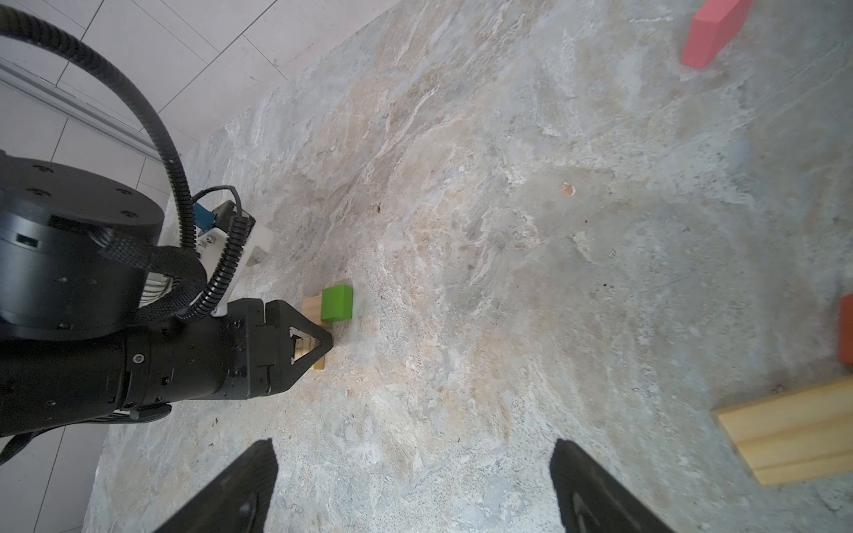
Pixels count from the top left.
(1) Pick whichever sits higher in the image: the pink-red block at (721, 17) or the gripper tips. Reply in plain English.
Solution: The pink-red block at (721, 17) is higher in the image.
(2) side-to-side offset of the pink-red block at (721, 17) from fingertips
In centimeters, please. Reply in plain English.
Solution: Laterally, the pink-red block at (721, 17) lies away from the gripper tips by 17.6 cm to the right.
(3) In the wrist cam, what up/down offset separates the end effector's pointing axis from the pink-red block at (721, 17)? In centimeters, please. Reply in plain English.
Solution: Looking through the wrist camera, the vertical separation between the gripper's forward line and the pink-red block at (721, 17) is 13.8 cm up.
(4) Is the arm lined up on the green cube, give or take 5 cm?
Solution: no
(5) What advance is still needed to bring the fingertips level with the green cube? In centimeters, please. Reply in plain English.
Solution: The forward offset of the green cube from the gripper's fingertips along the tool axis is 19.6 cm.
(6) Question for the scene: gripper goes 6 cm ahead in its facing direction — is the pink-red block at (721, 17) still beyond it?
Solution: yes
